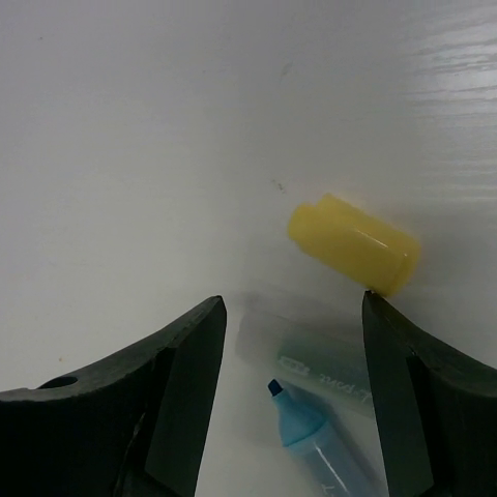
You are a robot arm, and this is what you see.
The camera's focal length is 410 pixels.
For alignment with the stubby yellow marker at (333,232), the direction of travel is right.
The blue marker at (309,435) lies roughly 0.058 metres from the fingertips.
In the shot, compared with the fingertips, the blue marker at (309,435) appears lower.
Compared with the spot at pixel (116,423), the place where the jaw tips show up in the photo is higher.
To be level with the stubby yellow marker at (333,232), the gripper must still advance 0.017 metres.
